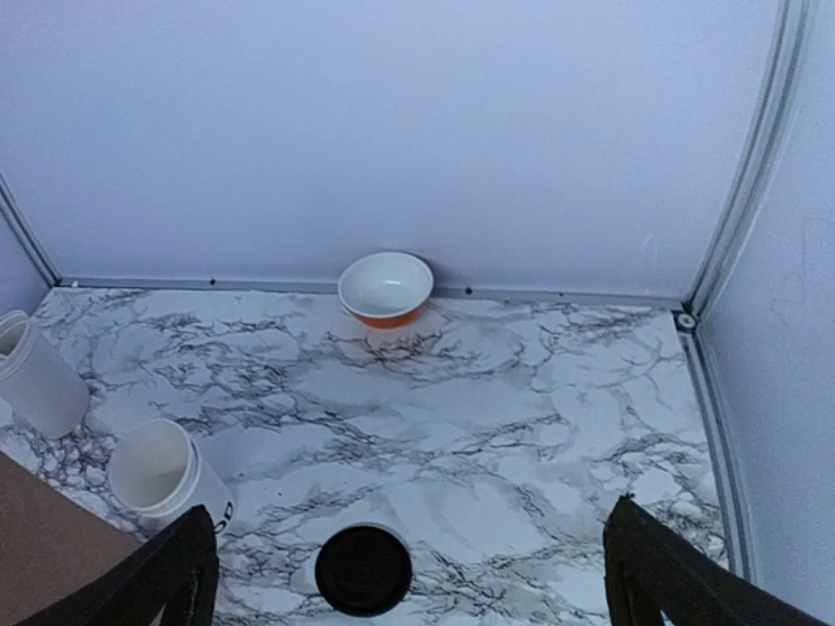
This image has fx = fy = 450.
- Verify: width of the small orange-and-white bowl > 6.2 centimetres? Yes or no?
- yes
- As seen in the photo, which lies farther from the camera: the white paper cup @ (161, 476) or the small orange-and-white bowl?
- the small orange-and-white bowl
